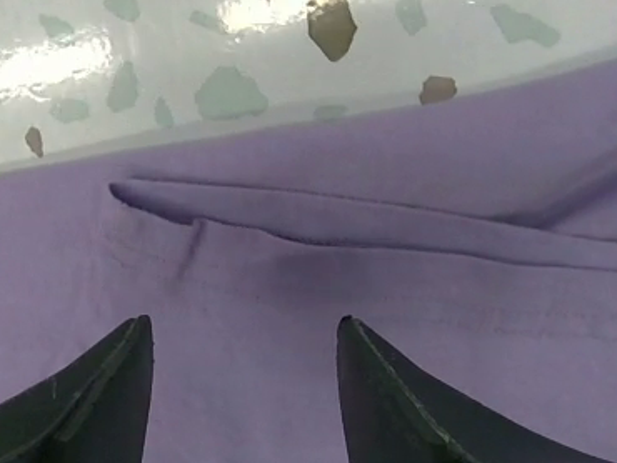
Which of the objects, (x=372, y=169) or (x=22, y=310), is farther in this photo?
(x=22, y=310)

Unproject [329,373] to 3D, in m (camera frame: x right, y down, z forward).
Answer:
(0.006, 0.042, 0.193)

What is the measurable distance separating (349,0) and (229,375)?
4.37 inches

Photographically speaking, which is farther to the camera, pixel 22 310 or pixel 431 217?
pixel 22 310

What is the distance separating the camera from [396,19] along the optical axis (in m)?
0.174

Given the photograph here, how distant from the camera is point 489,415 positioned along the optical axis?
0.304 feet

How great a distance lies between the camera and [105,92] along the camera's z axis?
18.2 centimetres

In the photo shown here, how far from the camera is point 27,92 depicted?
18.3 centimetres

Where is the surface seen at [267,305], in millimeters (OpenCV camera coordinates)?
(-12, 21, 186)

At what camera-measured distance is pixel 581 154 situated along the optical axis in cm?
16.7

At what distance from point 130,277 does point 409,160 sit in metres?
0.085

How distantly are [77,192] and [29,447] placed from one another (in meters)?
0.124

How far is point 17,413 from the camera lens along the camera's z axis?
0.283 feet

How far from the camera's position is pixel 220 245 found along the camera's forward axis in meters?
0.177

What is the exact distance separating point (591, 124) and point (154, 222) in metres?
0.112

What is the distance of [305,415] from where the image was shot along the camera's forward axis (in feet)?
0.656

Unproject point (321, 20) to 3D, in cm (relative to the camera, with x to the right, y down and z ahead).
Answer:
(0.3, -5.5, 17.5)

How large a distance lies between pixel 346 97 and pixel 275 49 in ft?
0.075

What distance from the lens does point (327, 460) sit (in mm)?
207

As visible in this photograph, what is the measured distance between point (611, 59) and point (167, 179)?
119 mm
